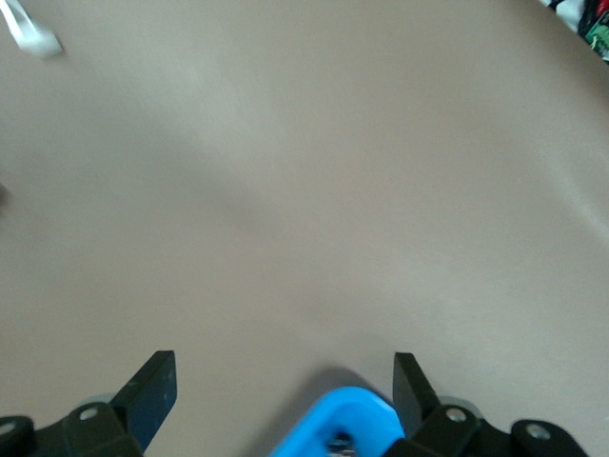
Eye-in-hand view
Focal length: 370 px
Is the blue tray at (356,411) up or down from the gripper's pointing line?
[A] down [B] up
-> [A] down
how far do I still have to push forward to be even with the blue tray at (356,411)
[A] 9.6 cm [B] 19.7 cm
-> [B] 19.7 cm
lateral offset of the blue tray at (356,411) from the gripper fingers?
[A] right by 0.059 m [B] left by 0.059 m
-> [A] right by 0.059 m
